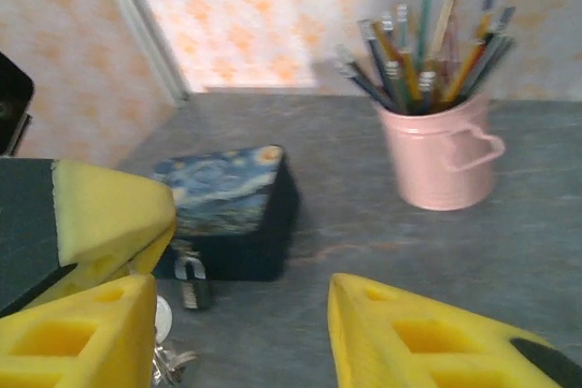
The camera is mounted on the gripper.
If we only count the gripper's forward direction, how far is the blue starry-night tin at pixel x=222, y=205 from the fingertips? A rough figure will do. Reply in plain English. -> About 11 inches along the axis.
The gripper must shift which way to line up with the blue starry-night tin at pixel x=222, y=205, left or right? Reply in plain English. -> That's left.
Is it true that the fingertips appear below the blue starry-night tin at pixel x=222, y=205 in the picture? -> Yes.
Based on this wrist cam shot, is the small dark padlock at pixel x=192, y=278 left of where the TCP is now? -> Yes.
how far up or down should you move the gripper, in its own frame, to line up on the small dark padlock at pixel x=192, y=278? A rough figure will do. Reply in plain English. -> In gripper coordinates, the vertical correction needed to align with the small dark padlock at pixel x=192, y=278 is 9 inches down.
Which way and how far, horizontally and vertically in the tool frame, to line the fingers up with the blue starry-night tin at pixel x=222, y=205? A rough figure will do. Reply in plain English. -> The gripper should go 1 inch left and 7 inches down.
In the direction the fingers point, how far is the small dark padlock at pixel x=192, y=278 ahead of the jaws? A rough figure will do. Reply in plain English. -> 10 inches from the fingertips.
